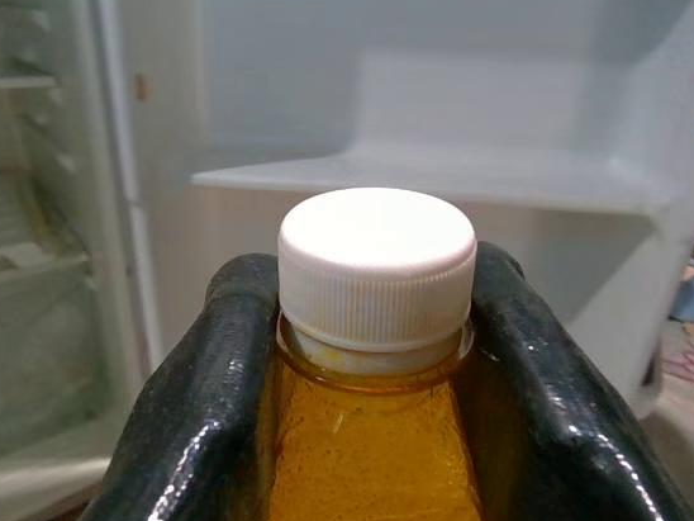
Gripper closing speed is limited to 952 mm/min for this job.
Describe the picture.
Two shiny black gripper fingers hold an amber bottle with a white ridged cap in front of a pale, shelved interior that looks like an open fridge.
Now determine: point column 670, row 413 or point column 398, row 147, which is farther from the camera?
Looks like point column 670, row 413.
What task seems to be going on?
Moving a bottle to or from a shelf
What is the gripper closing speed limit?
The gripper closing speed limit is 952 mm/min.
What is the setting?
In front of an open, white fridge-like cabinet
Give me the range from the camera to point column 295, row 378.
The camera is 7.0 cm from point column 295, row 378.
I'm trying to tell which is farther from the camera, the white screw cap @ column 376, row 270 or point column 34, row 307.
Point column 34, row 307 lies farther out.
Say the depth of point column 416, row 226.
The depth is 7.1 cm.
